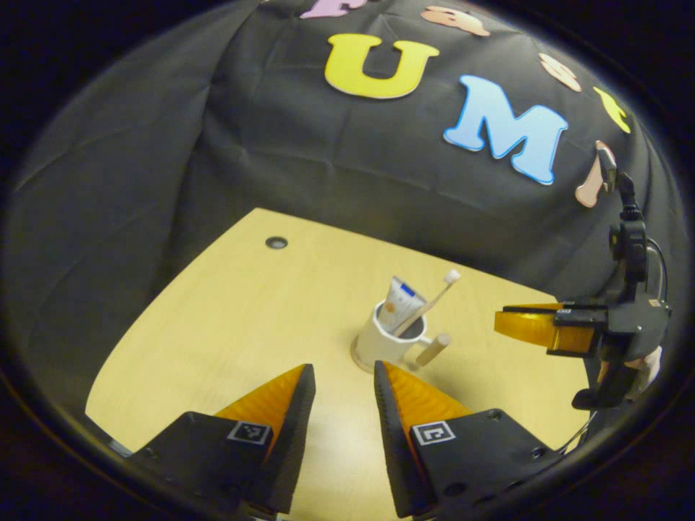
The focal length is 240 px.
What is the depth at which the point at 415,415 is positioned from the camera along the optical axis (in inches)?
2.73

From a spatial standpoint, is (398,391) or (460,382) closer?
(398,391)

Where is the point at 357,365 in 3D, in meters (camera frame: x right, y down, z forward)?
(0.016, 0.192, 0.340)

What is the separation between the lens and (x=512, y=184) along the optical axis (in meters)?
0.46

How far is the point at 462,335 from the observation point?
0.46 m

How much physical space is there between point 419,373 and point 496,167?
1.876 feet

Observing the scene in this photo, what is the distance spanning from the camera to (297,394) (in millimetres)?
89

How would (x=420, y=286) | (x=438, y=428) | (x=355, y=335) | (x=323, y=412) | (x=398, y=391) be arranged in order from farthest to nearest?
(x=420, y=286), (x=355, y=335), (x=323, y=412), (x=398, y=391), (x=438, y=428)

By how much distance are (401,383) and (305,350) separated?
0.882 ft

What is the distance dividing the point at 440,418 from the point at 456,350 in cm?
43.6

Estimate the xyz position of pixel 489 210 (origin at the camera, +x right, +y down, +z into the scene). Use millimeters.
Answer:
(387, -155, 533)

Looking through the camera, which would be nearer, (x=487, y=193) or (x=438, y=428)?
(x=438, y=428)

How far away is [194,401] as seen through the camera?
0.21 meters

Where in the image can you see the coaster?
(360, 363)

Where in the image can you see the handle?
[433, 349]

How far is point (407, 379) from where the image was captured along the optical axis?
0.10 m

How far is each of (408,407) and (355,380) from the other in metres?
0.28

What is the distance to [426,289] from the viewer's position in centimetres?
54.0

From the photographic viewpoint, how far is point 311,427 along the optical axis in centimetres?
24.0
